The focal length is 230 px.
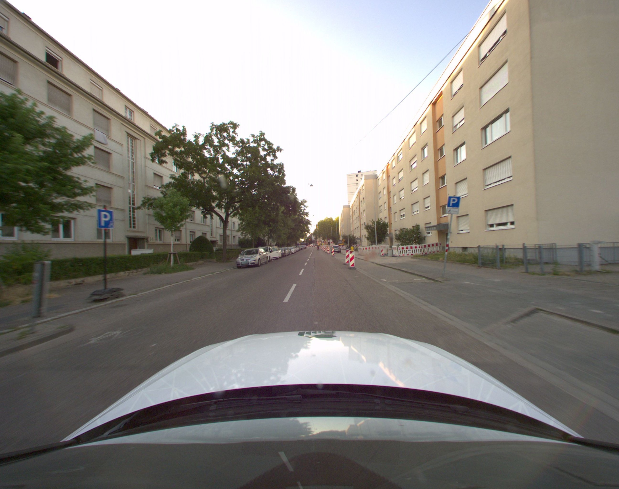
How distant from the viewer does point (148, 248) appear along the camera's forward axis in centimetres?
2439

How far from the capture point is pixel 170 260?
16.9 meters

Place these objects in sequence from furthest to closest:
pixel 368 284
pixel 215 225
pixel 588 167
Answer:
pixel 215 225 > pixel 588 167 > pixel 368 284

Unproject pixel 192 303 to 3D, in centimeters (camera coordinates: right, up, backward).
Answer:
(-333, -163, -637)

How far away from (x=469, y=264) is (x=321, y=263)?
1051 centimetres

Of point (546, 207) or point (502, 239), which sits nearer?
point (546, 207)

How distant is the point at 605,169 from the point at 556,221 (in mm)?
3458

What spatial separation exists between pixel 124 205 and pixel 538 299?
28.5m

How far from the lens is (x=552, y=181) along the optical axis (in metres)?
11.8

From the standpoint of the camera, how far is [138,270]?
1371 cm

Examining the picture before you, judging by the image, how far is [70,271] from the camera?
10074mm

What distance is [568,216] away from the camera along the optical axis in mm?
11680

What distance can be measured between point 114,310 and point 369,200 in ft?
157

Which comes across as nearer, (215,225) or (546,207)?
(546,207)

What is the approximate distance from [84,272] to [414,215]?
2962 cm

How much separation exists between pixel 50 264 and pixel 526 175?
18493mm

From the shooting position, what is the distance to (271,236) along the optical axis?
160ft

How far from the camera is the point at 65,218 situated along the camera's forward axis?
27.2 feet

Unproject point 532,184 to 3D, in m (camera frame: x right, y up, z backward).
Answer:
(11.34, 2.98, -12.01)

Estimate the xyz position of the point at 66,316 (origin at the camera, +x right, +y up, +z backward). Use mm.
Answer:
(-6194, -1811, -5795)

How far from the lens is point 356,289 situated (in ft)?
26.1

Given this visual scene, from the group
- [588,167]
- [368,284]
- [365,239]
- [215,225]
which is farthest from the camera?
[365,239]

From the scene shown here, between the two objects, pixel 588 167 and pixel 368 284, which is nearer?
pixel 368 284
